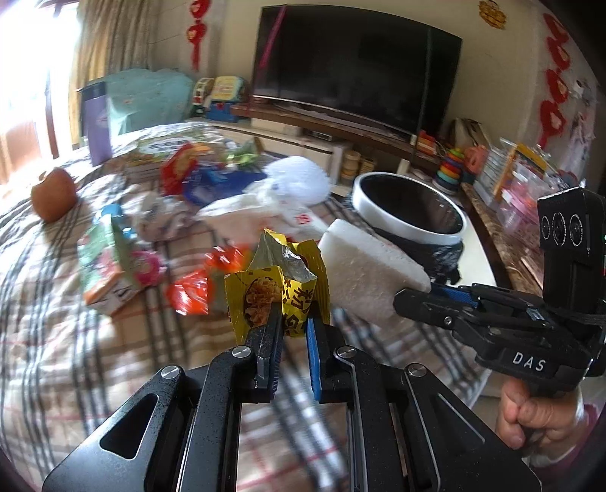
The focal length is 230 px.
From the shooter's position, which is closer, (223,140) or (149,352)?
(149,352)

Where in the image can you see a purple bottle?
(97, 125)

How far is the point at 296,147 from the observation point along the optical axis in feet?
3.977

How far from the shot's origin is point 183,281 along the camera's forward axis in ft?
0.585

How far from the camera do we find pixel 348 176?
123.8cm

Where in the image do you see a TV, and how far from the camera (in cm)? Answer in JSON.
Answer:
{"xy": [352, 64], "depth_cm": 96.9}

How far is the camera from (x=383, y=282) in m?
0.135

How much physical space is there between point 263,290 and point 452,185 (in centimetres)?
120.1

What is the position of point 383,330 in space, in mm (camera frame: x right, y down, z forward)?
(82, 73, 187)

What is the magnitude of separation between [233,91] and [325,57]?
0.660m

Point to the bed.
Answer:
[57,341]

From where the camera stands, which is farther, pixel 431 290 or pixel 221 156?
pixel 221 156

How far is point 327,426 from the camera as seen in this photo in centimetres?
12.0

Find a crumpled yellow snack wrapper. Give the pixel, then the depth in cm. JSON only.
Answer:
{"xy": [277, 288], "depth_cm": 11.5}

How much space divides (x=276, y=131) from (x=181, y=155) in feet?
3.721

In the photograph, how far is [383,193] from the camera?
1.383ft

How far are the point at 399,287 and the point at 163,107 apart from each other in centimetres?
185.7

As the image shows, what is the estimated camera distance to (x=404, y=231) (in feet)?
0.899

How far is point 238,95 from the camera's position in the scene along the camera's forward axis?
52.38 inches

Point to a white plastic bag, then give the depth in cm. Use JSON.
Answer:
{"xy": [258, 212], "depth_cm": 18.4}

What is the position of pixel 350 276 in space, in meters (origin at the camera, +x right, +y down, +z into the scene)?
(0.036, 0.017, 0.140)

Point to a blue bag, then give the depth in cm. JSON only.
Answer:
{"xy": [224, 182], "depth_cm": 25.1}

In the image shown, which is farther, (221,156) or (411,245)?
(221,156)
